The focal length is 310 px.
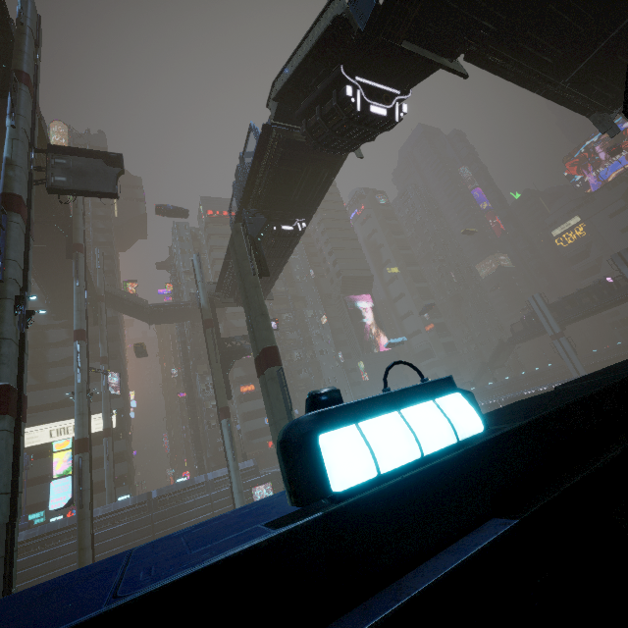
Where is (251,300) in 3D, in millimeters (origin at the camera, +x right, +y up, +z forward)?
(-3429, 729, 17281)

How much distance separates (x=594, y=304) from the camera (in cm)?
5350

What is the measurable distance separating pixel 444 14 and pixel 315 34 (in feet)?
15.8

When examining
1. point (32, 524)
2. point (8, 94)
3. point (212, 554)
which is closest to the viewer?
point (212, 554)

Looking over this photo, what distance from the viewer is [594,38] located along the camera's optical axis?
522 inches

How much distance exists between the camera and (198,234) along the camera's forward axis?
66.1m

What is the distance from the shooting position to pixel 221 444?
4891 cm

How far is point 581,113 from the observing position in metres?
18.3

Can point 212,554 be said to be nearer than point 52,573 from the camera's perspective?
Yes

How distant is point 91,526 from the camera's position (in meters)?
22.6

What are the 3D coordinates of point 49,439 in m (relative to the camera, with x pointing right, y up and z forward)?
(-34.74, -16.44, 41.25)

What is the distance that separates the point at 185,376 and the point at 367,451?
5630 centimetres

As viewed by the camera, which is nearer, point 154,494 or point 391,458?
point 391,458

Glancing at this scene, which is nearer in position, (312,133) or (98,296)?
(312,133)

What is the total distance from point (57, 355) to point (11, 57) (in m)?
39.8

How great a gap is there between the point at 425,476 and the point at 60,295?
54.1 meters

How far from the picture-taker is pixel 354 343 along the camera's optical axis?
69000 mm

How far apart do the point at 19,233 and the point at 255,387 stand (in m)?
42.7

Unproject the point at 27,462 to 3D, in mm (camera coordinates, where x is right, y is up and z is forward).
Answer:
(-29520, -15342, 32406)

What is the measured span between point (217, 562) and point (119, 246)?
80652mm

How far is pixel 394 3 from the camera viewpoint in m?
9.60

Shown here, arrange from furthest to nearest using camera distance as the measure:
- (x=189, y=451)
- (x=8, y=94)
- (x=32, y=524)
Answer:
1. (x=189, y=451)
2. (x=32, y=524)
3. (x=8, y=94)

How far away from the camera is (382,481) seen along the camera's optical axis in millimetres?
1561
